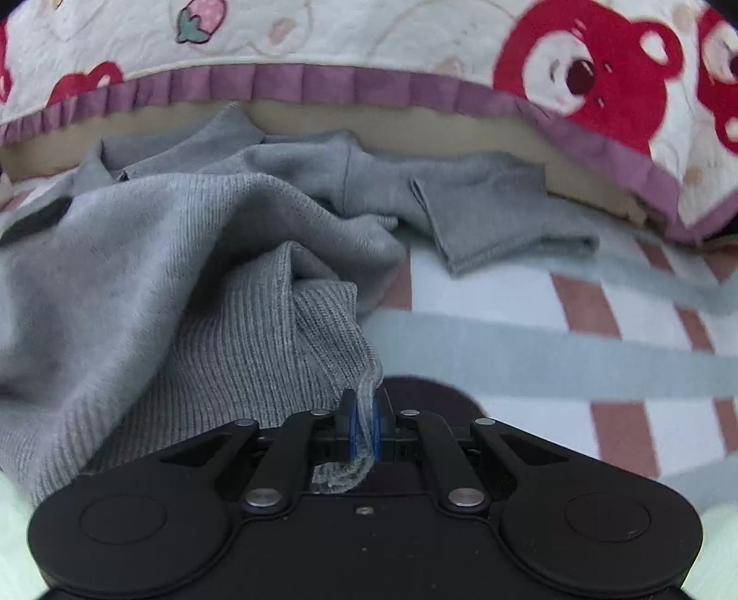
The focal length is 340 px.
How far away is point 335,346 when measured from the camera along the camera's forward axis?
0.145m

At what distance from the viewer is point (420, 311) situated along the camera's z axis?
0.250 m

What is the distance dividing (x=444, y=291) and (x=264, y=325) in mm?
167

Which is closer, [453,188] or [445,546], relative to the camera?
[445,546]

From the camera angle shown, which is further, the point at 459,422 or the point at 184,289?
the point at 459,422

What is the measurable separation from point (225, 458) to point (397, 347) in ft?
0.551

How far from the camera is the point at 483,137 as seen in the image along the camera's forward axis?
14.20 inches

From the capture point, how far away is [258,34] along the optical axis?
0.888ft

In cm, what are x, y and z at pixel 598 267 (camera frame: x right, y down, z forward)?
(25.6, -5.8, 31.7)

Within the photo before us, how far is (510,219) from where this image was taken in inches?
11.84

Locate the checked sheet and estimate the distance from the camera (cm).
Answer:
(600, 333), 25.7 cm

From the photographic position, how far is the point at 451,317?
249 millimetres

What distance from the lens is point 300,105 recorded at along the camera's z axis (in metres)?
0.341

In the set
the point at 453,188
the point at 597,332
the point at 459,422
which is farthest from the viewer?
the point at 453,188

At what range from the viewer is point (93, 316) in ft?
0.358

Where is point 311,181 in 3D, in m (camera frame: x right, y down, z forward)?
(-0.044, -0.110, 0.260)

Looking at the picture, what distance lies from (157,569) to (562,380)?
25.9cm

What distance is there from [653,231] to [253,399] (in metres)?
0.624
